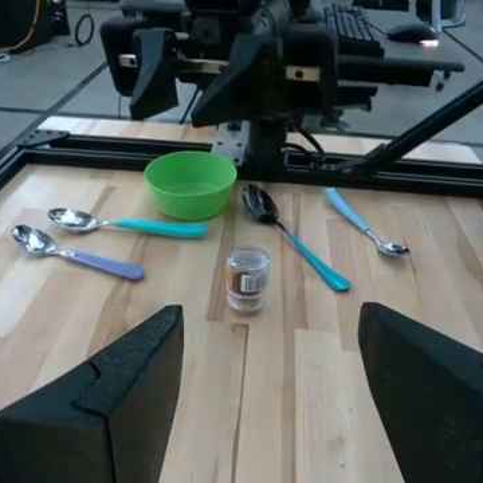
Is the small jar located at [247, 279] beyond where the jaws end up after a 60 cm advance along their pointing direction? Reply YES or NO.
NO

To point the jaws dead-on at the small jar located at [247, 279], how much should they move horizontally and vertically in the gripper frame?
0.2 cm right; 11.1 cm down

